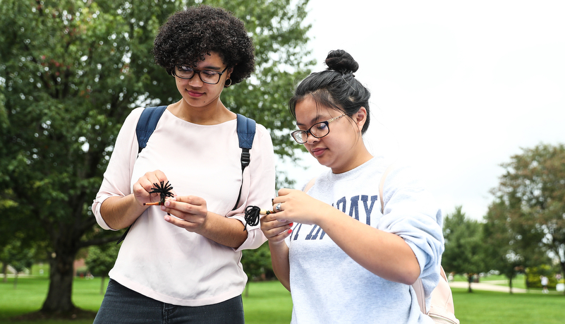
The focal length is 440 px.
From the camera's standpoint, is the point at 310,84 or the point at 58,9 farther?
the point at 58,9

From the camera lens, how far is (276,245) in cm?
220

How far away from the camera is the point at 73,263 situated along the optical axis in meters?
16.2

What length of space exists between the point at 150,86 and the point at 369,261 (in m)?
11.8

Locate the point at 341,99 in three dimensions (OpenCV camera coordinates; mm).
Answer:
(296, -314, 2191)

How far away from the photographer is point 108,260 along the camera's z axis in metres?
24.9

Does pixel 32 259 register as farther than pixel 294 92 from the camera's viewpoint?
Yes

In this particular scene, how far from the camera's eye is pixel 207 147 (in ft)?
7.66

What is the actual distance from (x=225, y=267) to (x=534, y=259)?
133ft

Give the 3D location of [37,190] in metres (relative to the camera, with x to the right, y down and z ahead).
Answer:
(-7.53, 0.87, 13.45)

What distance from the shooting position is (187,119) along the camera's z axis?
2393 millimetres

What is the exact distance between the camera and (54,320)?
50.7ft

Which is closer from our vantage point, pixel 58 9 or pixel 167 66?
pixel 167 66

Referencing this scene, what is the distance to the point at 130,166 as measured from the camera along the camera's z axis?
235 centimetres

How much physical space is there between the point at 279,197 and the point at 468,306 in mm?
30576

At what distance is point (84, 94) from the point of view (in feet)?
39.7

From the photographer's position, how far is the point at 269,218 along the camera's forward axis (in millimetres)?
1983

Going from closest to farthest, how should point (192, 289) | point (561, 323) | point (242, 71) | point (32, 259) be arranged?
1. point (192, 289)
2. point (242, 71)
3. point (561, 323)
4. point (32, 259)

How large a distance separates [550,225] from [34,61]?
38.4 metres

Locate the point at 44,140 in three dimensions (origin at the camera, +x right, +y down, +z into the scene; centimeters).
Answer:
(-666, -61, 1229)

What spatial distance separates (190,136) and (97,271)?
85.6ft

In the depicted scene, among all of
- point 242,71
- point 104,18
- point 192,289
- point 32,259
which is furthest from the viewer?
point 32,259

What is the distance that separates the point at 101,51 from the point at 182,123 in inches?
395
